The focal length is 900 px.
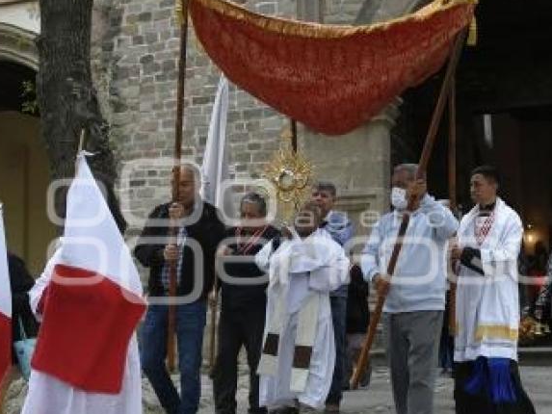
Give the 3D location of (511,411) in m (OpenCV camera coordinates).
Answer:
(1.49, 1.30, 5.62)

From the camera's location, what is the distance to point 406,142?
41.8ft

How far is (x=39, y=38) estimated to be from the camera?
7.52 meters

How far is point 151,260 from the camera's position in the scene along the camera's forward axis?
232 inches

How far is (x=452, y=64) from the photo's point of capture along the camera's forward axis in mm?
5522

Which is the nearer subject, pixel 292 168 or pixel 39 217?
pixel 292 168

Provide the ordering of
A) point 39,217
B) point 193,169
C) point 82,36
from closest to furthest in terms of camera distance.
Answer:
point 193,169 < point 82,36 < point 39,217

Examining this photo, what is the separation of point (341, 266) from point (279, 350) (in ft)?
2.33

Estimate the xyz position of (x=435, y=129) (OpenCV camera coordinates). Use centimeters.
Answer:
(97, -47, 546)

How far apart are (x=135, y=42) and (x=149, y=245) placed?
704 cm

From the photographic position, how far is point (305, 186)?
1016 centimetres

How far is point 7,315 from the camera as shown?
492 centimetres

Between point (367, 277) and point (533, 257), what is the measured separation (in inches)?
465

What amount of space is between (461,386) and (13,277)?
2964 mm

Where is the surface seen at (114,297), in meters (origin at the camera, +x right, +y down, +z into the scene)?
(-0.70, 0.39, 3.92)

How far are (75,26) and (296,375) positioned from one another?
136 inches

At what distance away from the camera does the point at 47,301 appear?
12.8ft

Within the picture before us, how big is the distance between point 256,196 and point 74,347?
2661mm

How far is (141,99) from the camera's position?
40.5ft

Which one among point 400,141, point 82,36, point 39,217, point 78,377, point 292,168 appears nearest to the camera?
point 78,377

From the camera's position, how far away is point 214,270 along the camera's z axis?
5.97 metres

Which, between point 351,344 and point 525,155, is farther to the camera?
point 525,155

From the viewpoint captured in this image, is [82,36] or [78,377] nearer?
[78,377]
